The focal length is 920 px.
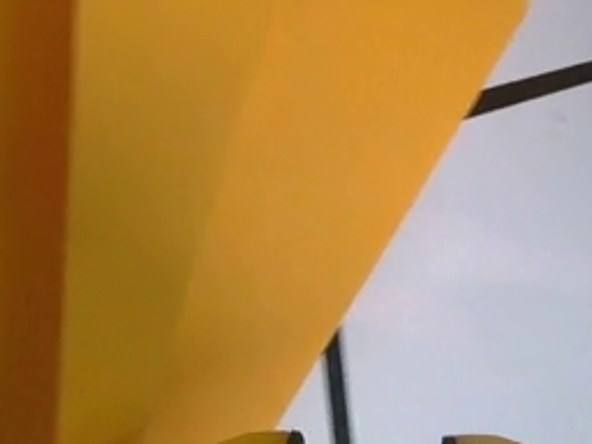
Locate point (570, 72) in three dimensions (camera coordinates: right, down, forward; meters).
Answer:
(0.050, -0.027, 0.162)

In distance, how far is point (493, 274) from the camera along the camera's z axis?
0.154 meters

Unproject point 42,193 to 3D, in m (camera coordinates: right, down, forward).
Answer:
(-0.026, -0.003, 0.097)

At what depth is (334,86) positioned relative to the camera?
12.2 centimetres

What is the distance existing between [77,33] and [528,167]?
0.088m

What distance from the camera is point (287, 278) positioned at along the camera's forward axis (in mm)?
122

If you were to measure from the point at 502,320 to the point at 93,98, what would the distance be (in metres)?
0.087

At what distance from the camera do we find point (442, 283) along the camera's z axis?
0.145 m

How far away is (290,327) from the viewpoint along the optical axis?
0.123 m

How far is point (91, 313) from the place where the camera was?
10.3cm

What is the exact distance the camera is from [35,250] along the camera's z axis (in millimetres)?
98

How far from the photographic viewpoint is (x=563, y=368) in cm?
17.2

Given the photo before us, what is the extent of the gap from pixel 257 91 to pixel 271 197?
0.55 inches

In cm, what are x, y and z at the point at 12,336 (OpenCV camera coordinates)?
(-2.9, 1.2, 9.8)

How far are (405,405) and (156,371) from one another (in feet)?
0.155

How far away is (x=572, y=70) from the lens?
0.533 feet
